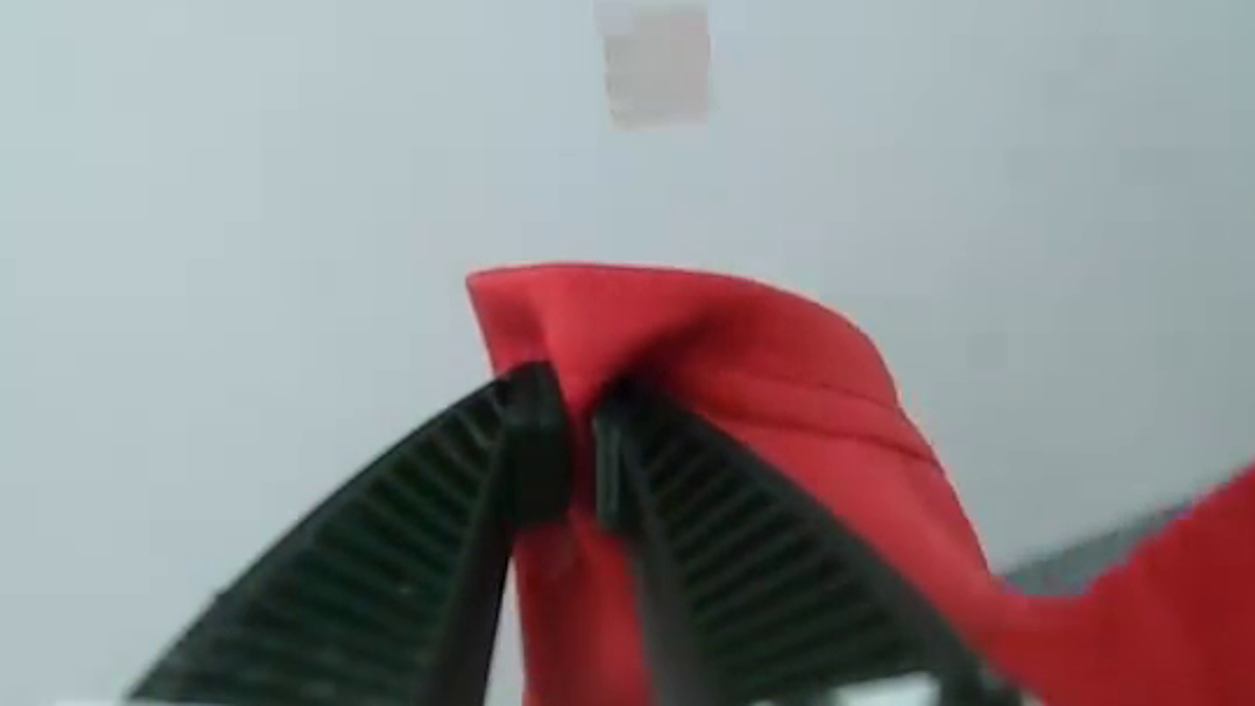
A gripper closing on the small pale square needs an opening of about 6.2 centimetres.
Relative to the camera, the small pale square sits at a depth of 58.3 centimetres.
